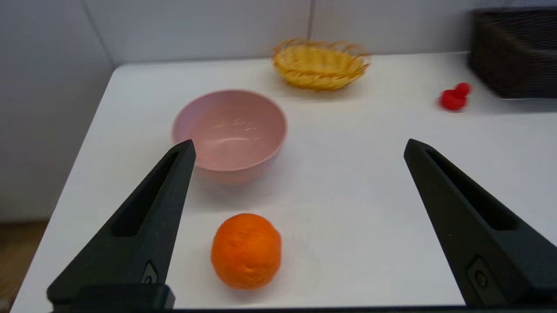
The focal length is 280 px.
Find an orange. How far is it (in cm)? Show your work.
Pixel: (246, 241)
Edge pixels: (244, 289), (247, 213)
Size in pixels = √((247 - 244)² + (289 - 213)²) = 76 px
Physical size ≈ 7.3 cm
Depth = focal length × physical size / size in pixels = 280 × 7.3 / 76 = 26.9 cm
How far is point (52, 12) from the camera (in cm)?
48.7
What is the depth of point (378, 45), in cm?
61.5
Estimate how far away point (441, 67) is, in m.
0.60
